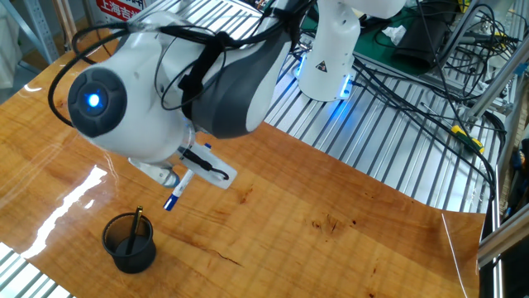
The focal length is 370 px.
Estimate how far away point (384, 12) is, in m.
0.851
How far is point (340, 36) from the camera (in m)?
0.958
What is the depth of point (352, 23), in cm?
95.9
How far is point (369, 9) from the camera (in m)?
0.863
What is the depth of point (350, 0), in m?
0.874
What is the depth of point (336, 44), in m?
0.976
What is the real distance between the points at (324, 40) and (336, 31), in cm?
4.5
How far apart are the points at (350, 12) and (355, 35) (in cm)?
6.2
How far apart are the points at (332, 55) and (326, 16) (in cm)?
10.7
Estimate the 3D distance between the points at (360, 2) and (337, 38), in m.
0.127
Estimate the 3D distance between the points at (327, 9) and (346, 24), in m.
0.065
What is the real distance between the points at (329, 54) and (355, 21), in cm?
10.2
